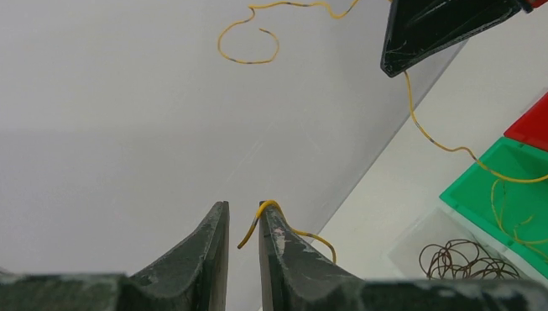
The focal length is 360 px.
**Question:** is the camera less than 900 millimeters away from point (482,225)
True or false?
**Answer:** True.

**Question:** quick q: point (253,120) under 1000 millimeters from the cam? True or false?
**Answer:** True.

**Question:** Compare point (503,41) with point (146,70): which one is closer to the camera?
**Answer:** Point (146,70).

